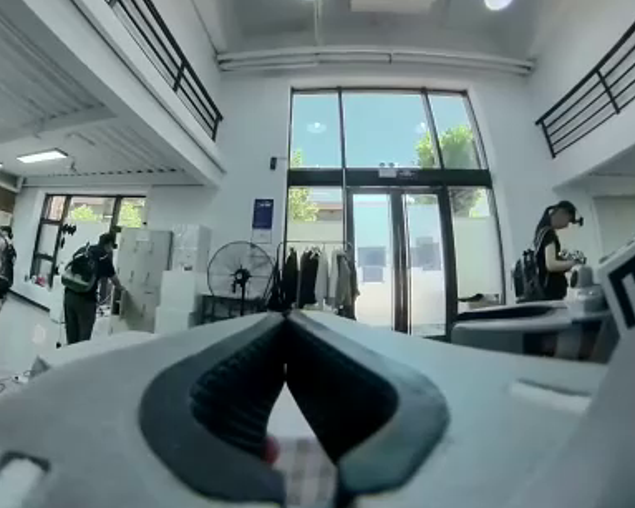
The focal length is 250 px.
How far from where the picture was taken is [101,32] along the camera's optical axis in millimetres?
912

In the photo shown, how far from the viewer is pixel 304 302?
3.260 m

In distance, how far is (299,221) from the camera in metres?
3.876

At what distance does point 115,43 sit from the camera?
41.23 inches

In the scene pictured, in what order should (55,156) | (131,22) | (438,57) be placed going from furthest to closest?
(438,57)
(55,156)
(131,22)

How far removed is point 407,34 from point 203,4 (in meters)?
3.845

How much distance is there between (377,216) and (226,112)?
10.524ft

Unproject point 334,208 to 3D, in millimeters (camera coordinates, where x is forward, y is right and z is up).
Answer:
(3907, 269, 711)

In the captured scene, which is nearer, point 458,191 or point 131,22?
point 131,22

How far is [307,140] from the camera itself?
3.973m

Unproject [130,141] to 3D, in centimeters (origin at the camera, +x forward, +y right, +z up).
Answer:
(252.7, -249.2, 138.8)

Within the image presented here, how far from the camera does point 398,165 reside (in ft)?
12.963

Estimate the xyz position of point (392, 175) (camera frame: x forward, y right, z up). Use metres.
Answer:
(3.890, 1.243, 1.244)

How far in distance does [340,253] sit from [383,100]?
120.06 inches

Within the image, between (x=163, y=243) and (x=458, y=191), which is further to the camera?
(x=458, y=191)

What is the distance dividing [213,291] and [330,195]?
232.3 cm

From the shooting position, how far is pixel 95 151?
268.5 cm

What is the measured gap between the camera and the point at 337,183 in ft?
12.779

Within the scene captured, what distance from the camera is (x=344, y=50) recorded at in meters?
3.335

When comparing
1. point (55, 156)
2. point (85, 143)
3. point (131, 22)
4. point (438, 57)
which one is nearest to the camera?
point (131, 22)

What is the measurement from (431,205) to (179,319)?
4115mm

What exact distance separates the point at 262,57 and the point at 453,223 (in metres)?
4.363

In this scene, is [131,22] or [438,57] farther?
[438,57]
